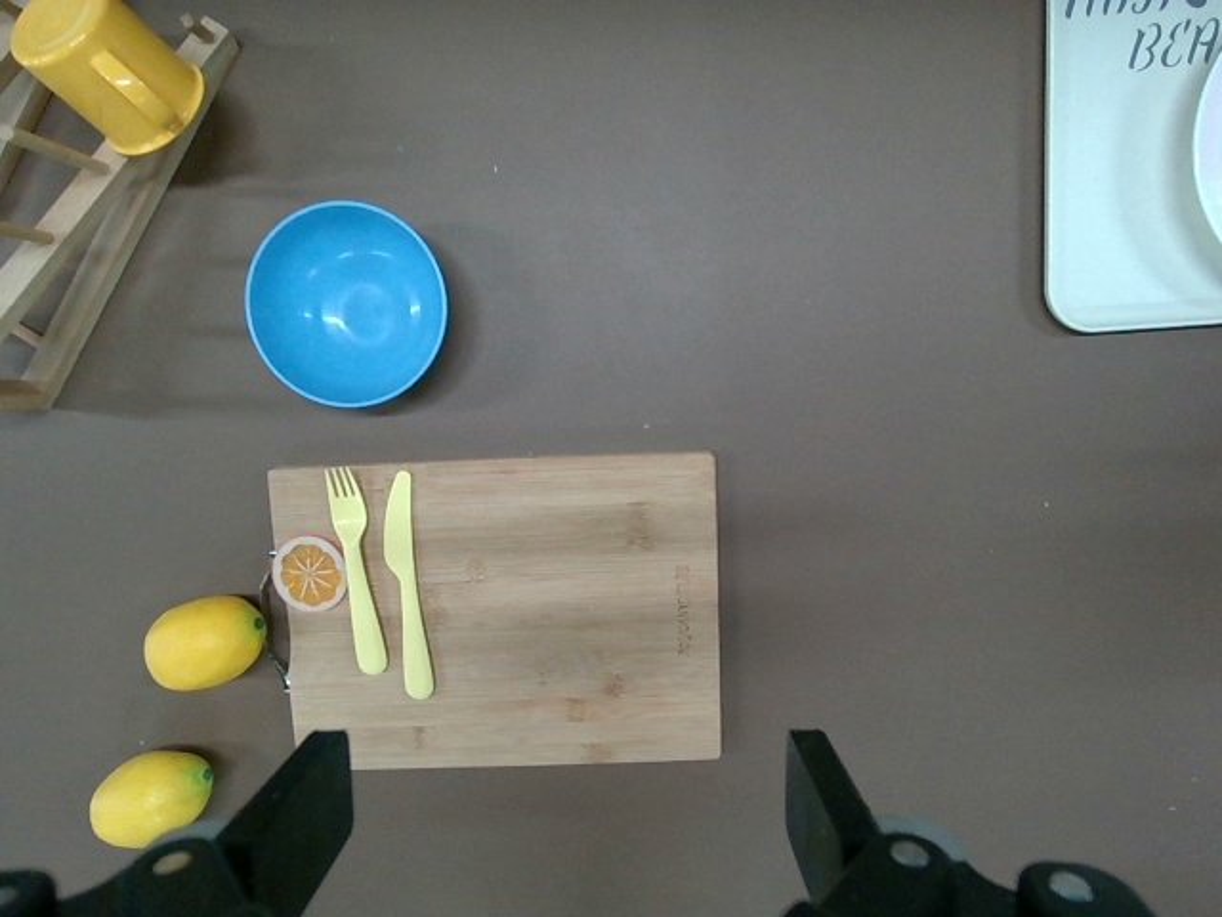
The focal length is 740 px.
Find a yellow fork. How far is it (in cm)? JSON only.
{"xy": [356, 574], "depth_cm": 54.5}
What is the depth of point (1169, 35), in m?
0.52
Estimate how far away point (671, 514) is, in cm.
54.5
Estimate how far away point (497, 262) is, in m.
0.54
